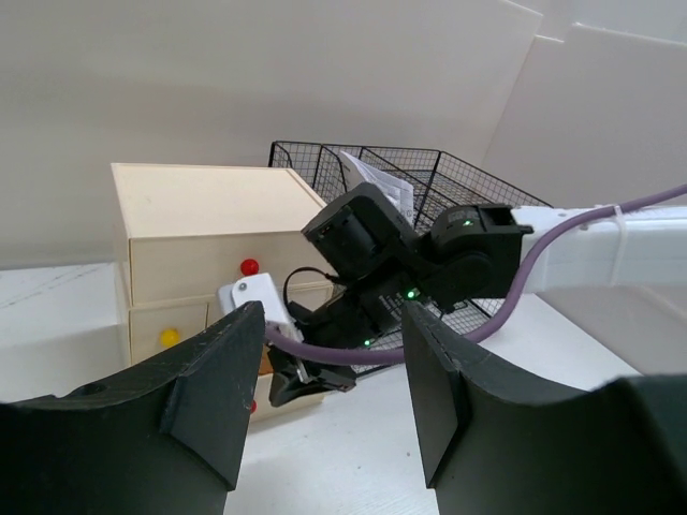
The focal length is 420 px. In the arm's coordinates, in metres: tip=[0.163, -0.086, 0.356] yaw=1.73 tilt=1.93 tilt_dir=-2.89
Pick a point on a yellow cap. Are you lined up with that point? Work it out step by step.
Yellow cap: pixel (173, 335)
Spot straight below the gripper: below the picture
Gap right in the picture ≈ -0.125 m
Gap up in the picture ≈ 0.220 m
Picture right, in the arm's axes = (cos(yaw), sin(yaw)) = (cos(1.73), sin(1.73)) = (-0.159, 0.987)
Picture up, in the arm's axes = (-sin(yaw), cos(yaw)) = (-0.987, -0.159)
Move = gap right · picture right + gap up · picture up = -0.125 · (-0.159, 0.987) + 0.220 · (-0.987, -0.159) = (-0.197, -0.158) m
Target = tip + move = (0.163, -0.086) + (-0.197, -0.158) = (-0.034, -0.244) m
Distance to move = √((-0.197)² + (-0.158)²) = 0.253 m
Lined up (within 0.02 m)? 0.253 ≥ 0.02, so no
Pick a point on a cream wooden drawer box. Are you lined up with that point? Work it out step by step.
Cream wooden drawer box: pixel (191, 222)
Spot straight below the gripper: below the picture
Gap right in the picture ≈ -0.123 m
Gap up in the picture ≈ 0.251 m
Picture right, in the arm's axes = (cos(yaw), sin(yaw)) = (cos(1.73), sin(1.73)) = (-0.159, 0.987)
Picture up, in the arm's axes = (-sin(yaw), cos(yaw)) = (-0.987, -0.159)
Move = gap right · picture right + gap up · picture up = -0.123 · (-0.159, 0.987) + 0.251 · (-0.987, -0.159) = (-0.228, -0.161) m
Target = tip + move = (0.163, -0.086) + (-0.228, -0.161) = (-0.065, -0.247) m
Distance to move = √((-0.228)² + (-0.161)²) = 0.279 m
Lined up (within 0.02 m)? 0.279 ≥ 0.02, so no
